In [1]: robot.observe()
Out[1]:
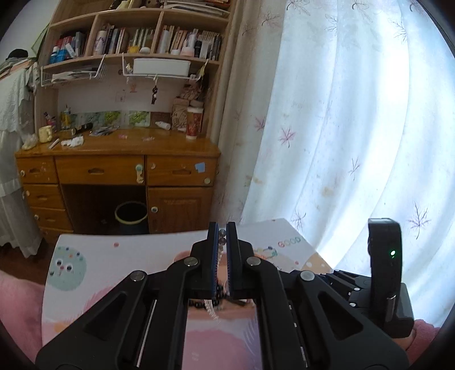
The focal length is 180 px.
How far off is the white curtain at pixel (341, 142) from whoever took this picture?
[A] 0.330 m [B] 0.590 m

A

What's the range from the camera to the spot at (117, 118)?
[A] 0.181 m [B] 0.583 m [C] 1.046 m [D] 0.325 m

C

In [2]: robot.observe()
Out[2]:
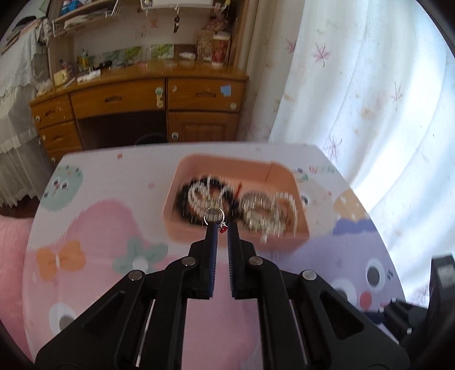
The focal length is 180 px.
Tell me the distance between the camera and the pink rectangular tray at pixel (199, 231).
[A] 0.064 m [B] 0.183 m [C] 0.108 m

B

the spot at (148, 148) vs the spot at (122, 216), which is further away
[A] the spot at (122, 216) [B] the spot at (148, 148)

B

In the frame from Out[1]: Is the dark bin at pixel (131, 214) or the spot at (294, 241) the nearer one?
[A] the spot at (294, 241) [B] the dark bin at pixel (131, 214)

A

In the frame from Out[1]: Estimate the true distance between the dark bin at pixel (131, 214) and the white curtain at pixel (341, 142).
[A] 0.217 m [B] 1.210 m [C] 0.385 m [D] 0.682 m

B

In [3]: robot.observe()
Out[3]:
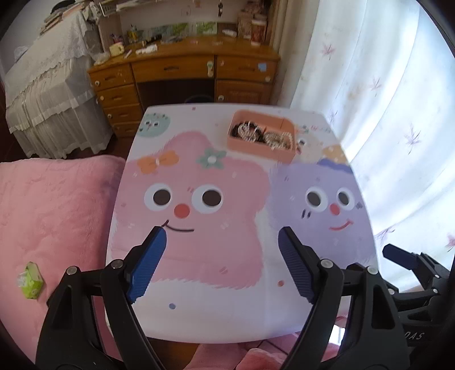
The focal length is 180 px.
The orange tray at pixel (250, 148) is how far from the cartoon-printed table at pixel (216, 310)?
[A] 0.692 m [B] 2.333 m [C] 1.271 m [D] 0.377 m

D

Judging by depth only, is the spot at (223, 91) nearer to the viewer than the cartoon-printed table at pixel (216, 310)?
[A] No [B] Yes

A

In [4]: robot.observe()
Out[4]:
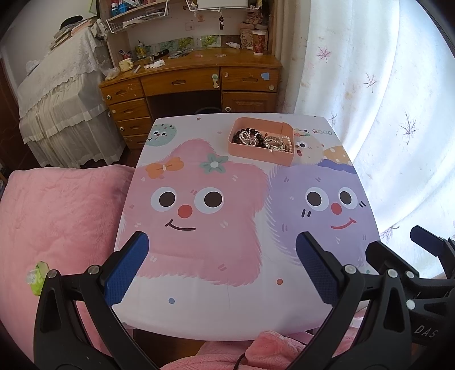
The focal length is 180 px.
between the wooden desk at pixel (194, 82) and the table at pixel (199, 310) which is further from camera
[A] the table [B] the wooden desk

B

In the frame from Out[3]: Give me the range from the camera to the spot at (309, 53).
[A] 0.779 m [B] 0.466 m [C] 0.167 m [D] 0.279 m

B

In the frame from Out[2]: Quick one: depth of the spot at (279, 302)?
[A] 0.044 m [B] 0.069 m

A

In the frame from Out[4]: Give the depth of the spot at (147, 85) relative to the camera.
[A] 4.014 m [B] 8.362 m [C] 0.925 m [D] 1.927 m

C

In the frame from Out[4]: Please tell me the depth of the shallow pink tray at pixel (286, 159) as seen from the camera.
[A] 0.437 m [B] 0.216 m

A

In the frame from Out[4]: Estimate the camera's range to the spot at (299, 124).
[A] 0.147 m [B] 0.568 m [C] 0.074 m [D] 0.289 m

B

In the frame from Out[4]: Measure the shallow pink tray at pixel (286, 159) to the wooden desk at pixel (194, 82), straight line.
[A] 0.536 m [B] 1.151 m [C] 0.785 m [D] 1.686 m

C

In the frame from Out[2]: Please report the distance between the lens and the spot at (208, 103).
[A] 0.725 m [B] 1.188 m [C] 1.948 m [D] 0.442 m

A

